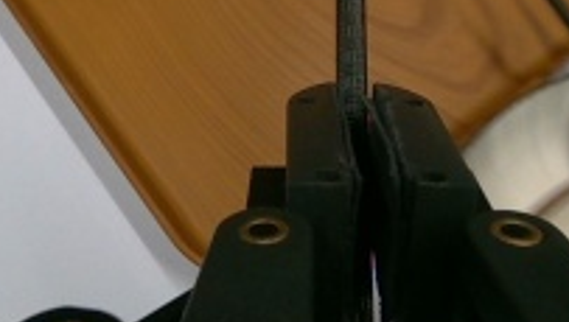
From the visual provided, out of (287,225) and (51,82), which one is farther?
(51,82)

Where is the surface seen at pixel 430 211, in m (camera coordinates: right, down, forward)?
(0.018, 0.006, 0.077)

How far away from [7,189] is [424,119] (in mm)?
165

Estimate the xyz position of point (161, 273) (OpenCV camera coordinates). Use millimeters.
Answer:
(-40, 36, 204)

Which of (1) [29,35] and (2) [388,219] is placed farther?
(1) [29,35]

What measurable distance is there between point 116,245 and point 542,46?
175mm

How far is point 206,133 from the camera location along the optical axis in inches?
8.57

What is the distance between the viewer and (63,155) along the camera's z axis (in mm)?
215

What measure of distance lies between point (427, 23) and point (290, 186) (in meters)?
0.176

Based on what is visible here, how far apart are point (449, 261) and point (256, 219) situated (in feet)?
0.084

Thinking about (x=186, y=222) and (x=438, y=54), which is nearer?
(x=186, y=222)

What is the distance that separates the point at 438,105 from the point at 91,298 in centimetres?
13.8

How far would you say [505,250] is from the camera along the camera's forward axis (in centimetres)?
6.9

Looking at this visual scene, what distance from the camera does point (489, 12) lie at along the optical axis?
23.7 cm

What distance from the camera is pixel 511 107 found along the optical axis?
0.636 ft

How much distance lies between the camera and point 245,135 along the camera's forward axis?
218 millimetres

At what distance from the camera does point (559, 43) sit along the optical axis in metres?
0.234

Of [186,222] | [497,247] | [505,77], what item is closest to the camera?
[497,247]

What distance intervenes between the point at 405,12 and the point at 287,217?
0.180 m

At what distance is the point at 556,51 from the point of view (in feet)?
0.765

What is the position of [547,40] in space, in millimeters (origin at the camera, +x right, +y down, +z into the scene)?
(104, -48, 235)

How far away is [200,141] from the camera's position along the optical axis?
217 mm

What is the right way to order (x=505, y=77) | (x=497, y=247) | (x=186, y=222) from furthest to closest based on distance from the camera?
(x=505, y=77) > (x=186, y=222) > (x=497, y=247)
